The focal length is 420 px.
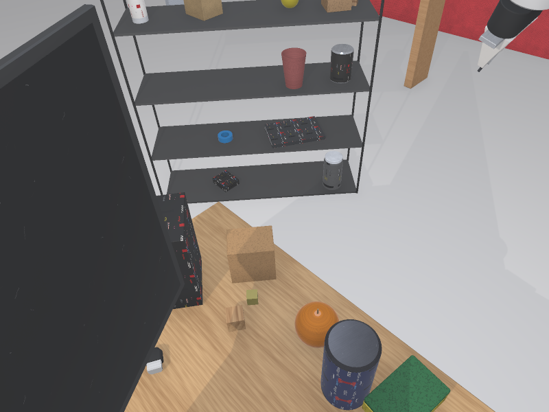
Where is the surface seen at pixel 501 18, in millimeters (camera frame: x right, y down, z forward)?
(247, -204, 458)

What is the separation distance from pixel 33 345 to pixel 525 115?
2.353 meters

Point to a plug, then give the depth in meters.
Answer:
[155,362], 0.592 meters

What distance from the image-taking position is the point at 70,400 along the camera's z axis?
1.073ft

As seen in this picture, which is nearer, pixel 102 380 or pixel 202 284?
pixel 102 380

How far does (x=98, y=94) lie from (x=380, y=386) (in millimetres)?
473

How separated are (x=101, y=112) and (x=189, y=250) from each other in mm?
311

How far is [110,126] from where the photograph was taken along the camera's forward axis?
1.069 ft

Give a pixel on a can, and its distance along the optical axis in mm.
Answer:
(349, 363), 470 mm

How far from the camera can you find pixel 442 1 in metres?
2.069

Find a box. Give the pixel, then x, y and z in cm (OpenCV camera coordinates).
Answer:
(251, 254), at (-3.6, 7.5, 65.0)

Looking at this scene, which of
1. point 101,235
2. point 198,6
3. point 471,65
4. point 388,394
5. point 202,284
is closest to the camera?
point 101,235

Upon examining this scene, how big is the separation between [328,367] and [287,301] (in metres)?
0.184

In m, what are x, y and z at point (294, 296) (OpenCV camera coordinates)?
(0.032, 0.146, 0.677)

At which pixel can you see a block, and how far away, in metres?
(252, 296), 0.659 metres

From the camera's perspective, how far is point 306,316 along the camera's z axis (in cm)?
58.7

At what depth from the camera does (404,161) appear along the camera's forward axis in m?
1.864

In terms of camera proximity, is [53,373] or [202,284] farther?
[202,284]

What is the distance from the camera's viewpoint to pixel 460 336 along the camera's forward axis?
1268mm

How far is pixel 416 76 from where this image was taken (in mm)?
2274

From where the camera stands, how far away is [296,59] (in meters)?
1.336
